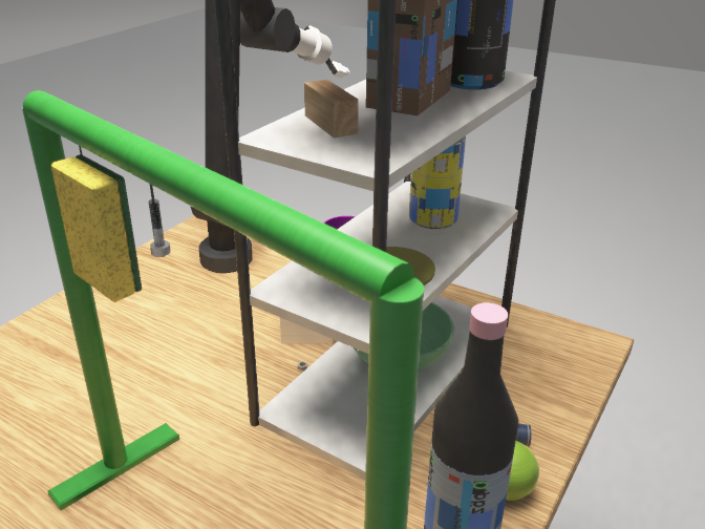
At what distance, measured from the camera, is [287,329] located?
105.1cm

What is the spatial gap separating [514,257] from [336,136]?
41.6 cm

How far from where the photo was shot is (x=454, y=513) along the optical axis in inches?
27.02

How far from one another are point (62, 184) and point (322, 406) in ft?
1.563

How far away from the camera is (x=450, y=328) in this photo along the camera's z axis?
39.14 inches

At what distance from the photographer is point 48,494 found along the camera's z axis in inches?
31.73

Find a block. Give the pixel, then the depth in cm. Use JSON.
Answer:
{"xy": [330, 108], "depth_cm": 72.1}

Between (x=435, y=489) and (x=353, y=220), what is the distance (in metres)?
0.402

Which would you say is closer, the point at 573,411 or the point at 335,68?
the point at 573,411

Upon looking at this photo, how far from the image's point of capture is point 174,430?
0.890 metres

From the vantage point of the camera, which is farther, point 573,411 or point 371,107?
point 573,411

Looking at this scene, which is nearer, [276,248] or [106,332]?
[276,248]

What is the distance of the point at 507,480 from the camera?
0.681 meters

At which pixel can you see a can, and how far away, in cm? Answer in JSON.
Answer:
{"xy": [438, 189], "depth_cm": 92.5}

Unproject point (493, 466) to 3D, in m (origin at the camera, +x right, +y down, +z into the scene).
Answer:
(0.126, 0.181, 0.653)

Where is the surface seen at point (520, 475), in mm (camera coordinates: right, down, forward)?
(181, 228, 790)

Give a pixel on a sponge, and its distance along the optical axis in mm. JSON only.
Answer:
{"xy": [98, 226], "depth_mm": 557}

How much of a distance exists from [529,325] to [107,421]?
635 millimetres

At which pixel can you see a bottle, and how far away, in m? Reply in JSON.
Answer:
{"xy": [473, 435], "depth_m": 0.636}

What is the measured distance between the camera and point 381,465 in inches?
16.53

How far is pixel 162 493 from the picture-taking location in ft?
2.682
